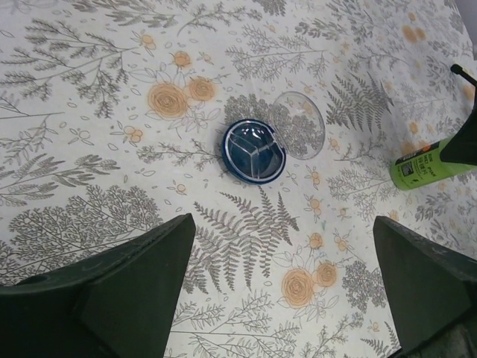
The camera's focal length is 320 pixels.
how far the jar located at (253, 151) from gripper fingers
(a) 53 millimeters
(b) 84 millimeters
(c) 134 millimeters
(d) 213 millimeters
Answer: d
